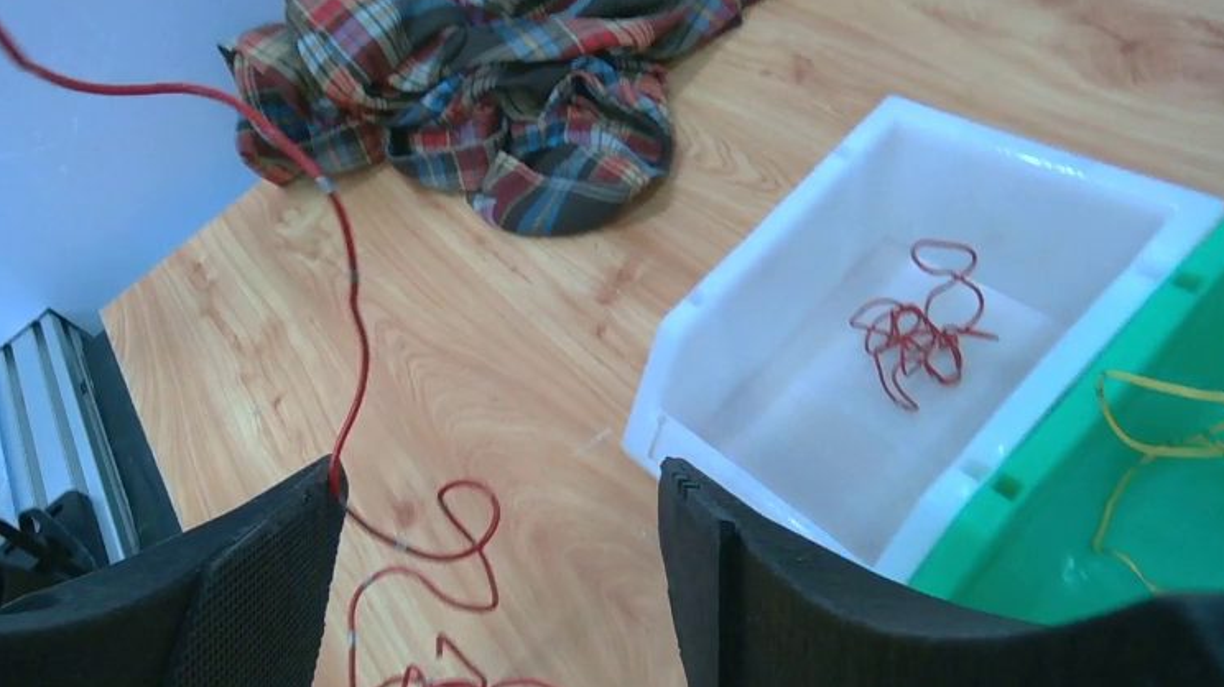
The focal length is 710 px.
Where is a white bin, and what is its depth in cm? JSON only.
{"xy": [762, 403], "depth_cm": 32.8}
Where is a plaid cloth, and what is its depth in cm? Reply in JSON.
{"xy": [492, 91], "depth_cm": 43.4}
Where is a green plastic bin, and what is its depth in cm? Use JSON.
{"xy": [1180, 543], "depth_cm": 24.7}
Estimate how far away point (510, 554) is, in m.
0.337
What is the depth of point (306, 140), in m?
0.497
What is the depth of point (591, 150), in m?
0.416
